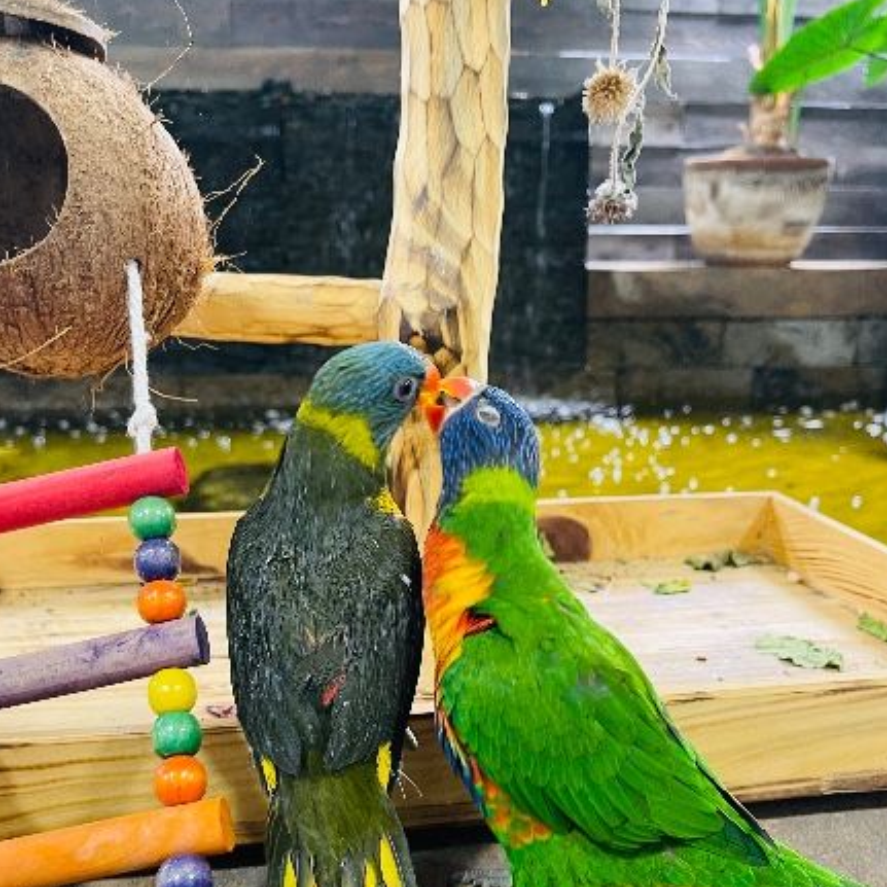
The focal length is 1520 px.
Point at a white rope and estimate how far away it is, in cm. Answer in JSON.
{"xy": [138, 367], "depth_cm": 49.7}
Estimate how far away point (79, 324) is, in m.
0.501
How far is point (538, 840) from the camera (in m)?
0.464
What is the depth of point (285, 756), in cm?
45.2
